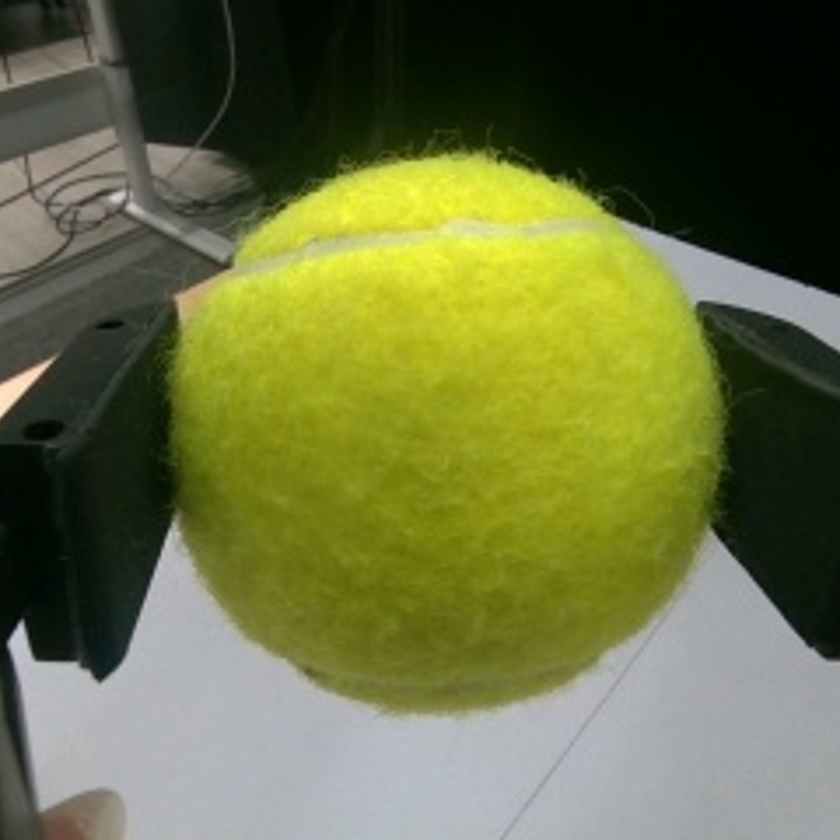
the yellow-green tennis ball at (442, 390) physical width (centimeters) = 6.7
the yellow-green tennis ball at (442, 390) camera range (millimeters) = 78
